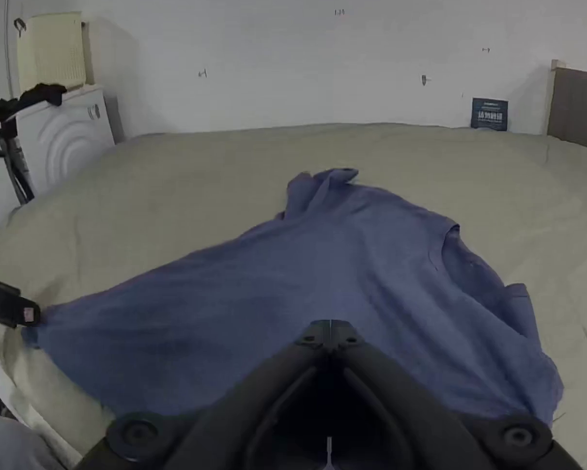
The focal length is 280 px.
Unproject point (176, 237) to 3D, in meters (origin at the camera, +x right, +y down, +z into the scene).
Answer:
(-0.198, 0.007, 0.442)

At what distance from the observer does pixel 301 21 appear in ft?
2.857

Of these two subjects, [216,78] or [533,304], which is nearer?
[533,304]

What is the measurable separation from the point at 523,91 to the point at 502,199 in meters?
0.858

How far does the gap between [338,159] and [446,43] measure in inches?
29.04

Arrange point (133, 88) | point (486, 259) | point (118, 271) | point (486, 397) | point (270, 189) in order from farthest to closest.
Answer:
point (133, 88) → point (270, 189) → point (118, 271) → point (486, 259) → point (486, 397)

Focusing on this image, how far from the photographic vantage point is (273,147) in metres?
0.809

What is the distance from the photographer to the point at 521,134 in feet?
2.611

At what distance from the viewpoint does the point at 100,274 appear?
378 millimetres

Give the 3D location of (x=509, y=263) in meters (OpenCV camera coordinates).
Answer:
(0.291, 0.048, 0.298)

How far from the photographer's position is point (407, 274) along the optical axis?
0.291 m

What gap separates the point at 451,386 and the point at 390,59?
1.099 m

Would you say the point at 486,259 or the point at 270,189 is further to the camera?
the point at 270,189

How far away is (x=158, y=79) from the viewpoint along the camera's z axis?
1143 millimetres

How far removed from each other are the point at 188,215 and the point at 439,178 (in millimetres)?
512

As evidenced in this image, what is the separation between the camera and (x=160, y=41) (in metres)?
1.028

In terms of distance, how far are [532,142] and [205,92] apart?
1.373 meters

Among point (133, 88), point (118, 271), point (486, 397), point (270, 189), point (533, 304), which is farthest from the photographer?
point (133, 88)

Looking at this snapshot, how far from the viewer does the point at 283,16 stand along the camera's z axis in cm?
87.3

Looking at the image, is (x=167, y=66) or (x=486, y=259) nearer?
(x=486, y=259)

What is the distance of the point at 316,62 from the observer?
95.6 centimetres

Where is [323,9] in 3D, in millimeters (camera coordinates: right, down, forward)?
(88, -869, 824)

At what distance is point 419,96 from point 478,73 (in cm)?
28.1
